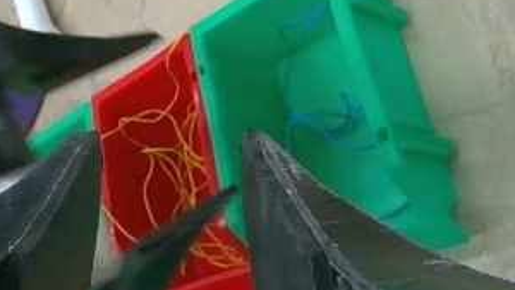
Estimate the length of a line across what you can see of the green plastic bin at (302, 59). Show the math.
Physical size ≈ 12.8 cm
Edges: (211, 128), (417, 88)
Apparent size = √((417 - 211)² + (128 - 88)²) = 210 px
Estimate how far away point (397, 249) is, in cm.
8.2
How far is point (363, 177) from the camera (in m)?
0.44
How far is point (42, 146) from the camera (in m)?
0.59
